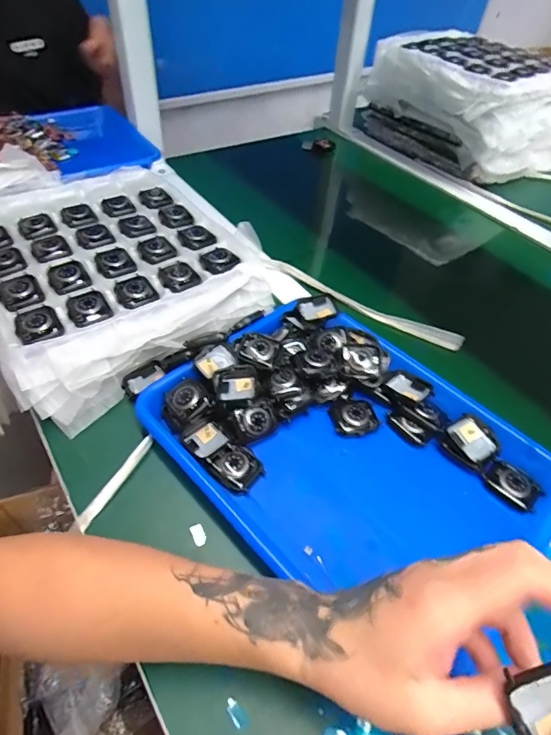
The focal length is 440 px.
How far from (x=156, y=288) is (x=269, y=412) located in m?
0.177

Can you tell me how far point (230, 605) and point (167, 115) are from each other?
1.378m

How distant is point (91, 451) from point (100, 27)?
0.649m

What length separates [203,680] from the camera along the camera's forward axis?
0.958ft

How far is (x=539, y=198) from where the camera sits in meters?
0.829

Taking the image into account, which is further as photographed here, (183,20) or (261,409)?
(183,20)

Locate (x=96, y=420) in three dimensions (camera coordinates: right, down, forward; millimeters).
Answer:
(-170, 50, 420)

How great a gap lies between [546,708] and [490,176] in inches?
31.85

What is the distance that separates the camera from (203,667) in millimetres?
296

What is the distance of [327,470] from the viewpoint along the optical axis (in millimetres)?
411

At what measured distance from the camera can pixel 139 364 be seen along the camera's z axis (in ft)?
1.485

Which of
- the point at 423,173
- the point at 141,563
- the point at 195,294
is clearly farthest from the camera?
the point at 423,173

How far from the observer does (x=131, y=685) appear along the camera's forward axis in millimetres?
834

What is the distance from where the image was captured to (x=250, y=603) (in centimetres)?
25.0

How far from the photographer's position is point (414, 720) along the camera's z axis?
0.203 metres

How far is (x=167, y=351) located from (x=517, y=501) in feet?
1.170

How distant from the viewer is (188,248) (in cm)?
50.7

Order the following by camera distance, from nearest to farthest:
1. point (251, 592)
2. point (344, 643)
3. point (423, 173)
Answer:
1. point (344, 643)
2. point (251, 592)
3. point (423, 173)

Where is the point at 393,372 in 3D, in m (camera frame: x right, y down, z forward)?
(0.122, 0.005, 0.457)

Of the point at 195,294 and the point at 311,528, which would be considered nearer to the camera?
the point at 311,528

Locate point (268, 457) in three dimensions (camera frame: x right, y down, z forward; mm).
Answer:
(-7, 82, 402)

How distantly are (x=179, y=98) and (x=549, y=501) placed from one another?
132.8cm

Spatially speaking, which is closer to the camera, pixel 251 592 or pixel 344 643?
pixel 344 643
